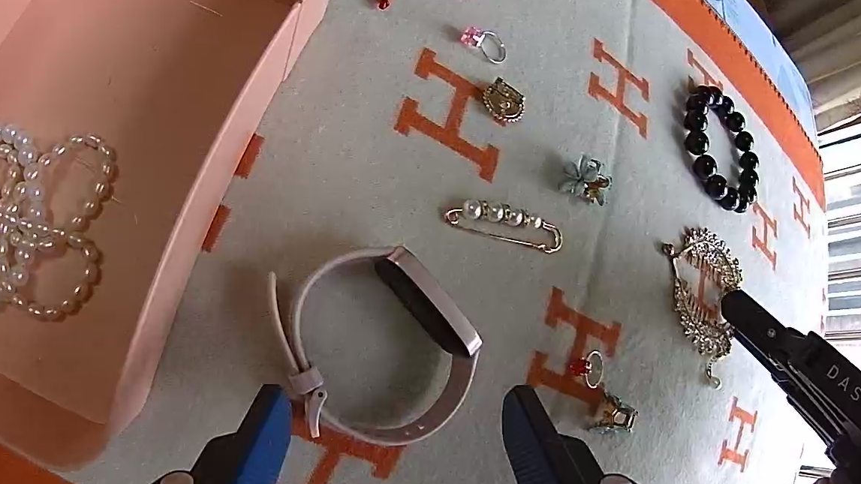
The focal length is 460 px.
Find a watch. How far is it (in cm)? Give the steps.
Pixel: (395, 267)
Edges: (290, 368), (472, 326)
Size in pixels = sqrt((472 - 290)^2 + (368 - 326)^2) = 187 px
True size: about 6.2 cm
Distance = focal length * true size / size in pixels = 460 * 6.2 / 187 = 15.3 cm
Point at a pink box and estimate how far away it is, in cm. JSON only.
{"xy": [82, 23], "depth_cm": 13.0}
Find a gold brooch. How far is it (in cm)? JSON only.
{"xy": [703, 250], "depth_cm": 22.5}
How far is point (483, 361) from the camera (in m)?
0.173
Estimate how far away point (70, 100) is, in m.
0.129
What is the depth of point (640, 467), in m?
0.197
